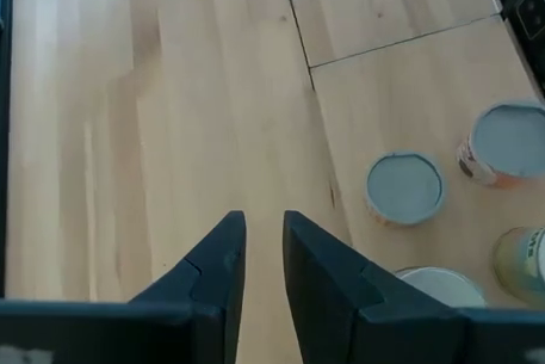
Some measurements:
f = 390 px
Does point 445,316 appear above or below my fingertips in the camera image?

Below

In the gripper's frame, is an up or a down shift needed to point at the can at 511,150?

Down

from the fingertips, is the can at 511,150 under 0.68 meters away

Yes

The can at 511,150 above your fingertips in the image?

Yes

